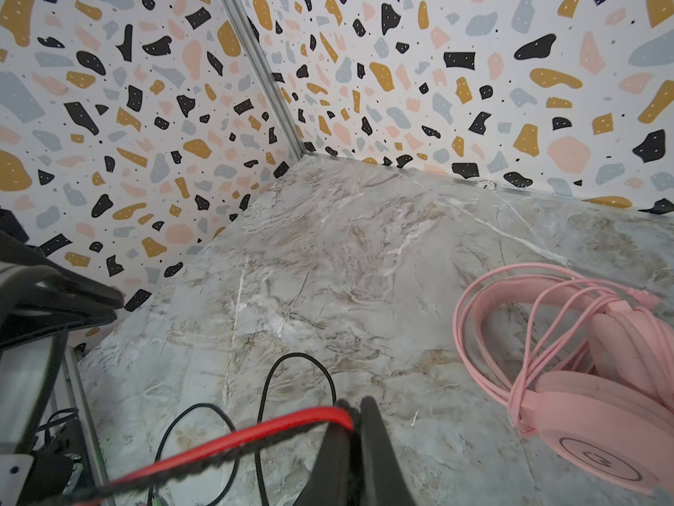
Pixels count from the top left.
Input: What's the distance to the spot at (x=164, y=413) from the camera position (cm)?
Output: Depth: 46.4cm.
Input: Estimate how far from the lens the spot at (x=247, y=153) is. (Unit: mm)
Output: 821mm.
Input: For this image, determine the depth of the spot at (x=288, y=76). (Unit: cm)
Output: Around 73.5cm.
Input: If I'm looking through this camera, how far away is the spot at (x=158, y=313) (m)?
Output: The depth is 0.631m.
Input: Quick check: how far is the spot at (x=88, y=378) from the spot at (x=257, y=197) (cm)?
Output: Looks like 54.0cm.
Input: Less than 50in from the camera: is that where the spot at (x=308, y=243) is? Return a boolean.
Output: true
